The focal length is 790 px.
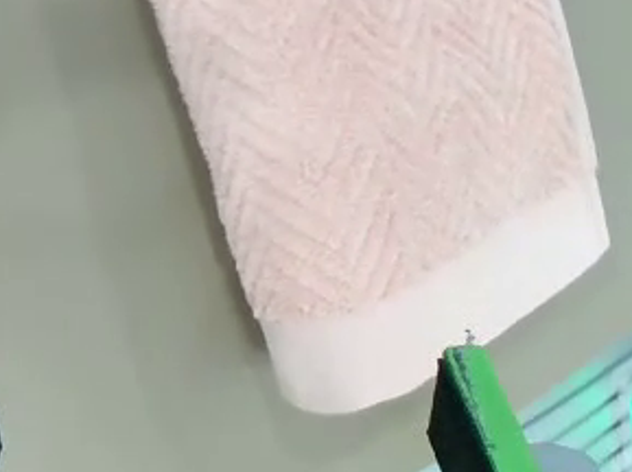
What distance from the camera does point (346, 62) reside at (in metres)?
0.281

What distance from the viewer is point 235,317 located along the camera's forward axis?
1.120ft

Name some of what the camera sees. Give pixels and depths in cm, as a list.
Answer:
- towel (364, 53): 28.5 cm

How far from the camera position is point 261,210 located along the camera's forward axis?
275 millimetres

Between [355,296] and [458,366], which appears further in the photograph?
[355,296]

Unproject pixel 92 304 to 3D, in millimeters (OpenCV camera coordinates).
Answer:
(-89, 29, 311)

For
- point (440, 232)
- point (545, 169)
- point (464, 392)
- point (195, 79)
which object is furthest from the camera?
point (545, 169)

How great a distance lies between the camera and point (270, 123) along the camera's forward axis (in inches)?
10.62

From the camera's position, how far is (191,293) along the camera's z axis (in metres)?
0.331

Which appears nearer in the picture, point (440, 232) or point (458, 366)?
point (458, 366)

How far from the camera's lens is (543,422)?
0.641 meters

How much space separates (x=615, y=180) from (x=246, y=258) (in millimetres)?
265

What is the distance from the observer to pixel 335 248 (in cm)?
28.2

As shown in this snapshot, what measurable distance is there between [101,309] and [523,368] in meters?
0.236

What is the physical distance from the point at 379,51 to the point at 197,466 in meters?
0.194

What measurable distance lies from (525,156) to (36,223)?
0.670 feet

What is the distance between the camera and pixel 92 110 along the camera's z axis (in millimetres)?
303

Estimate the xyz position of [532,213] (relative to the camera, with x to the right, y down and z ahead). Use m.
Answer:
(0.094, -0.009, 0.336)
